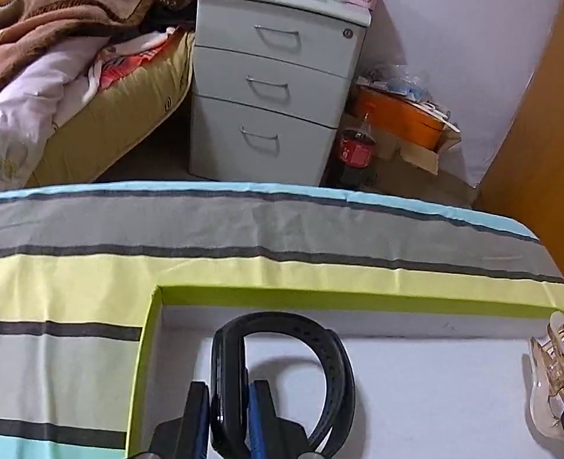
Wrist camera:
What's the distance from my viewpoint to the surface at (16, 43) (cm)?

49.9 centimeters

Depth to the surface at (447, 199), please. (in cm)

130.3 centimeters

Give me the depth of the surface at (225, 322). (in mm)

152 millimeters

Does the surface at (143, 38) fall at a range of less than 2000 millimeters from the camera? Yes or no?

Yes

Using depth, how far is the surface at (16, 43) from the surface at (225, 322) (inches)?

28.7 inches

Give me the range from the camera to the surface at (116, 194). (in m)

0.216 meters

